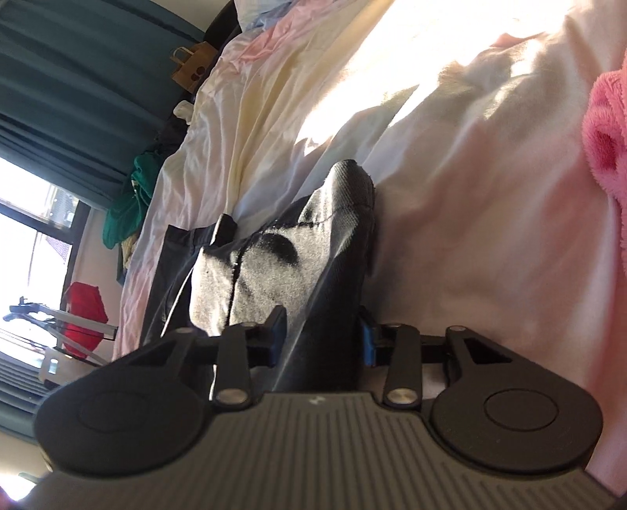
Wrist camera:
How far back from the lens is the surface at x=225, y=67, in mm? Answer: about 606 millimetres
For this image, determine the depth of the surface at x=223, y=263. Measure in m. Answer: about 0.210 metres
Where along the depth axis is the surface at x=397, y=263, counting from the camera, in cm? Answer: about 15.1 centimetres
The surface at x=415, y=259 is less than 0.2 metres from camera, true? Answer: yes
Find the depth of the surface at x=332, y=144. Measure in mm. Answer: about 246 millimetres
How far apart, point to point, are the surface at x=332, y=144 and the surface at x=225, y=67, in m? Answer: about 0.560 metres
